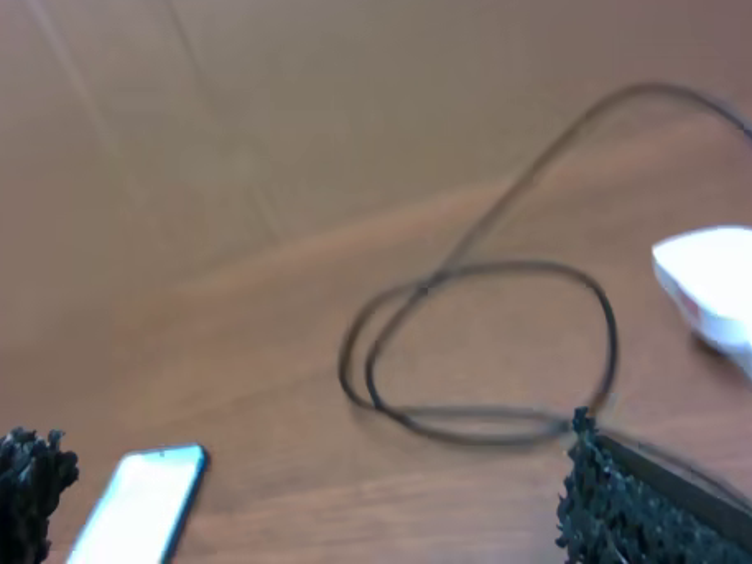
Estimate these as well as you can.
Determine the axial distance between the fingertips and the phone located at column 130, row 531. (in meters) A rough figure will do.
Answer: 0.16 m
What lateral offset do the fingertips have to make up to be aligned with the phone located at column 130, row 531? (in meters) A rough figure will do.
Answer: left 0.12 m
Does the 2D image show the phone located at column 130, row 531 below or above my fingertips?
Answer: below
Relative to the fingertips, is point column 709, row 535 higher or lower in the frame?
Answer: lower
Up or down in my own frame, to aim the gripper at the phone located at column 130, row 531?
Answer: down
